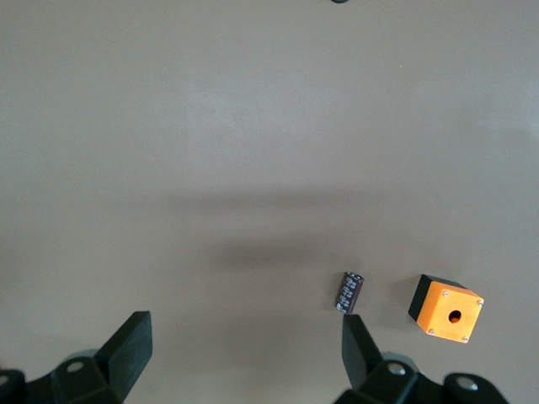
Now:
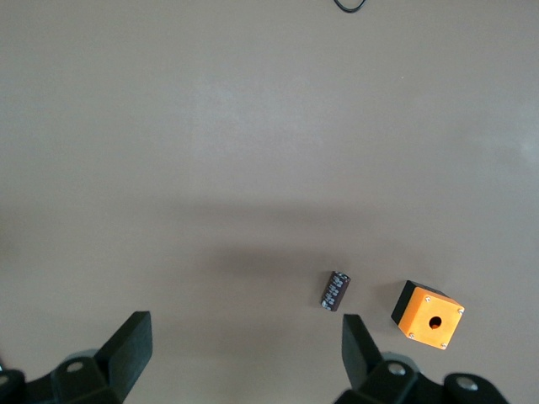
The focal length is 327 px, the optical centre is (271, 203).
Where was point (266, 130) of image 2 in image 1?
[263, 133]
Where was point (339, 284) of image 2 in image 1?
[353, 285]
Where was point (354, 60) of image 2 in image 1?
[348, 52]
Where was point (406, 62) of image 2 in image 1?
[403, 50]
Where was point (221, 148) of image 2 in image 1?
[218, 156]
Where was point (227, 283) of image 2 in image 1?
[238, 293]
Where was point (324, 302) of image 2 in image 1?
[339, 305]
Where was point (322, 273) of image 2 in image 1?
[334, 274]
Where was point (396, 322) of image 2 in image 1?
[414, 319]
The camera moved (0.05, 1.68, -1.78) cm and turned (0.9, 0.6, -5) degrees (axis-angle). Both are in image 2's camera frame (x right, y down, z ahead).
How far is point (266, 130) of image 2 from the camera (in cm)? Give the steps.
In image 1: (263, 133)
Lens distortion: small
Without the rotation = (263, 133) rotated by (-0.9, -0.6, 5) degrees = (265, 138)
Shift in y = 138 - 130 = 8 px, too small to triangulate
Depth by eye: about 52.5 cm
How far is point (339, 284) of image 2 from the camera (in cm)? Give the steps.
In image 1: (353, 285)
Lens distortion: small
Without the rotation = (353, 285) rotated by (-0.9, -0.6, 5) degrees = (342, 297)
Shift in y = 297 - 284 = 13 px
Pixels from centre = 297 - 203 = 94 px
Depth = (focal length * move down - pixels from centre * move ahead) / shift = (327 * 1.68 - 94 * (-1.78)) / 13 = (549.36 - (-167.32)) / 13 = 716.68 / 13 = 55.1 cm
